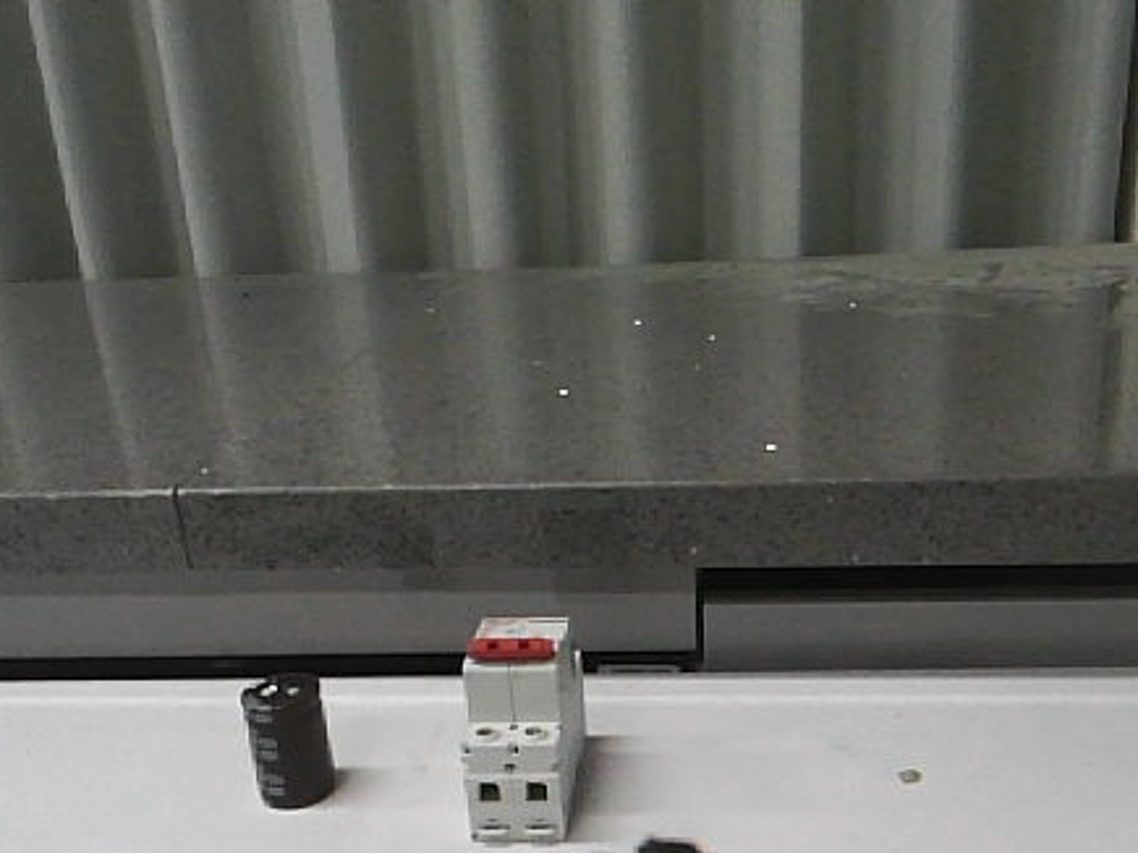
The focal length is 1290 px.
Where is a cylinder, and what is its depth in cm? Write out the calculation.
Position in the image: (281, 707)
Endpoints: (276, 675), (301, 806)
Apparent size = sqrt((301 - 276)**2 + (806 - 675)**2) = 133 px
Real size ~ 5.3 cm
Depth = focal length * real size / apparent size = 1290 * 5.3 / 133 = 51.4 cm
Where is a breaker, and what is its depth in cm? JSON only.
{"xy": [524, 733], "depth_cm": 46.9}
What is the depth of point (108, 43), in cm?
113.2
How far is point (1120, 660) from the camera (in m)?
0.590
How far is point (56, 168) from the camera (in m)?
1.193
